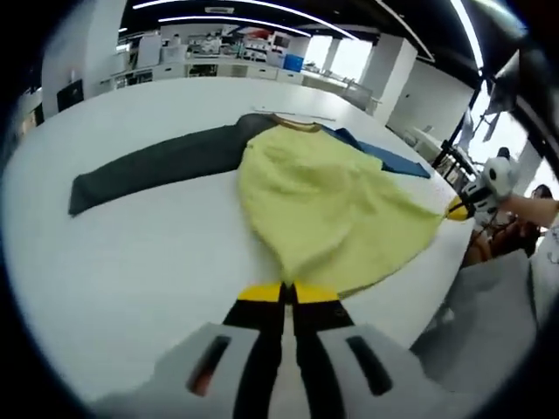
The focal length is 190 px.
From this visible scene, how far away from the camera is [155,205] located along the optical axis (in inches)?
7.09

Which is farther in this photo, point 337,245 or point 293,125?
point 293,125

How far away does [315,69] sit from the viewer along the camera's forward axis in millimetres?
4238

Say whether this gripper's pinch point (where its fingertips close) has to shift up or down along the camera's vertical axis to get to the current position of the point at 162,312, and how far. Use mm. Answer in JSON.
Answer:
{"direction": "down", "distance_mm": 41}

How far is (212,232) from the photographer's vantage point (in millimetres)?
181

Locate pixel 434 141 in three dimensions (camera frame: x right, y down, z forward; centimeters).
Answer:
(196.9, -83.7, 174.9)

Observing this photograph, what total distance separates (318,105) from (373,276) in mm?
713

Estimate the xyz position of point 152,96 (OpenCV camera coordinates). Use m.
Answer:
(-0.482, -0.390, 0.442)

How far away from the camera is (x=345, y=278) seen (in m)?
0.171

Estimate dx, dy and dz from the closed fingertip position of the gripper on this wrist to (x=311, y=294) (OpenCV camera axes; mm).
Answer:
(17, 0, -30)

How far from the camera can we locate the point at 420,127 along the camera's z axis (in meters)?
3.547

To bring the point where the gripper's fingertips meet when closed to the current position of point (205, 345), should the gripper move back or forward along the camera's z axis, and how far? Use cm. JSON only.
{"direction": "back", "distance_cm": 7.4}

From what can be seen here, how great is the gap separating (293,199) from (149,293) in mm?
192

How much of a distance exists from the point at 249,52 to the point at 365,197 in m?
6.100

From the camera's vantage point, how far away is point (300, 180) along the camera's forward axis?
253 mm

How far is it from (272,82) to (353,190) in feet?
2.999

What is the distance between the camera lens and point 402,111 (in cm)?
382.5

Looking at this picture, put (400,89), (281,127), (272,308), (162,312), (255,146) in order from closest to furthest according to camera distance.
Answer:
(272,308)
(162,312)
(255,146)
(281,127)
(400,89)

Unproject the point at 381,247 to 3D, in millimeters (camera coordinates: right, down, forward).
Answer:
(127, 57, 218)

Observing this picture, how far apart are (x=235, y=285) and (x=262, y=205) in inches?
3.88

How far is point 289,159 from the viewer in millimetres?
293

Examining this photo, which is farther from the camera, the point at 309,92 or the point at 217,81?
the point at 309,92

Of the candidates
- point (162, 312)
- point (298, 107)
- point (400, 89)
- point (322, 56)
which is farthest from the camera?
point (322, 56)

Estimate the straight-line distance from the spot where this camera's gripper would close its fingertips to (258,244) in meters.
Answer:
0.067

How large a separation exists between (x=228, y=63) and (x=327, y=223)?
248.9cm

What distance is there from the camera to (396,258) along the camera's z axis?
21.4 centimetres
